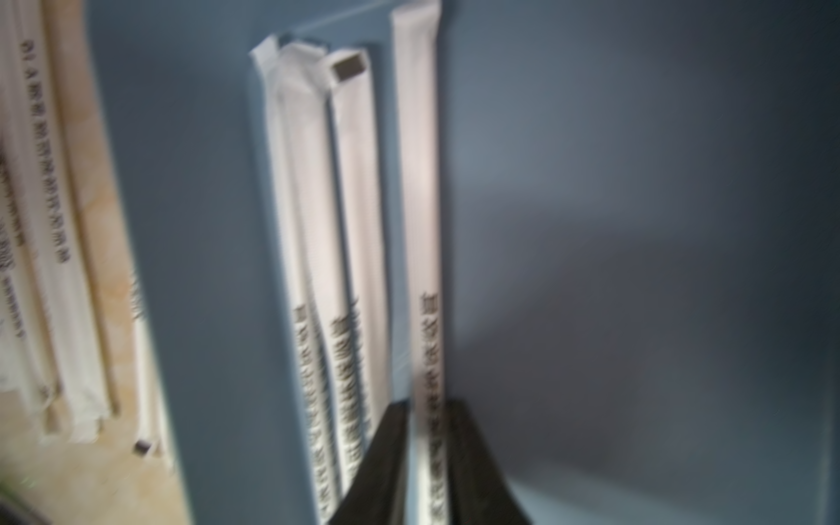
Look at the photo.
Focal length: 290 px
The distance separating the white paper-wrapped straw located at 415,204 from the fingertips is 67 mm.
